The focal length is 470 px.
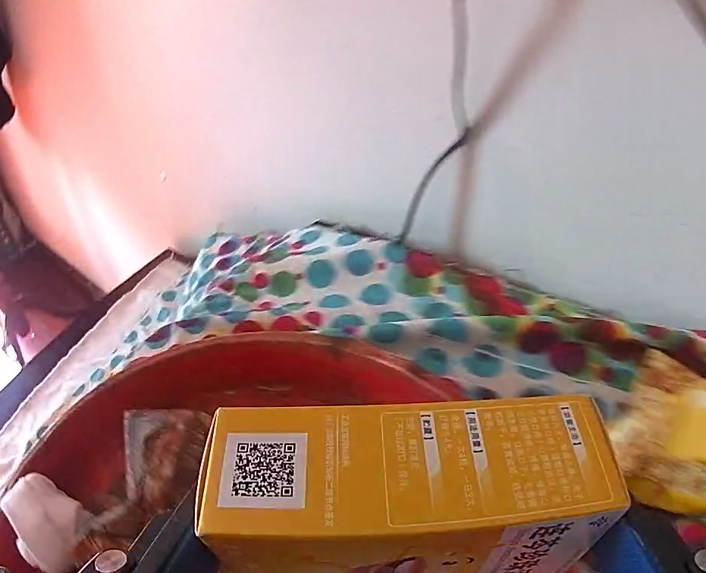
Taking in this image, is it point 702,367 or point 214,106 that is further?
point 214,106

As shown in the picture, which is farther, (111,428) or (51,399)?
(51,399)

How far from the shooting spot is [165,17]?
45.3cm

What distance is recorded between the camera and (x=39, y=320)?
1242 mm

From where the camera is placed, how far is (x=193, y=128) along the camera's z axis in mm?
537

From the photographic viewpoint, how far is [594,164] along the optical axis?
10.77 inches

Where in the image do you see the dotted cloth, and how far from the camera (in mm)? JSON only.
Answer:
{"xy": [334, 285], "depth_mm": 379}

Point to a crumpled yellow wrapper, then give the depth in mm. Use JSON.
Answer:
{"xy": [702, 456], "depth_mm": 165}

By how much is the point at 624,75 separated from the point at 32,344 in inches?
60.80

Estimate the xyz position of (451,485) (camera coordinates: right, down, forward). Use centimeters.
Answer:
(1.8, 3.7, 8.0)

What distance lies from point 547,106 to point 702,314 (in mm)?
185

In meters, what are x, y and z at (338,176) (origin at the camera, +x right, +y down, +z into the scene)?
(-0.015, -0.104, 0.431)

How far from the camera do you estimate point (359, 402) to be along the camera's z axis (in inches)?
11.00

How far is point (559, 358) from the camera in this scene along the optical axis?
0.293 metres

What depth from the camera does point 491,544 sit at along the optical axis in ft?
0.255

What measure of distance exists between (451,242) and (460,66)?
0.152 meters

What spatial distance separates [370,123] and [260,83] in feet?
0.441

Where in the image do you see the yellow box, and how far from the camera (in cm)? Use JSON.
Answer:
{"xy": [411, 478], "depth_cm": 8.2}

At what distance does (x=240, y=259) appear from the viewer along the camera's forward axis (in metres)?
0.496

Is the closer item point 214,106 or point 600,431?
point 600,431
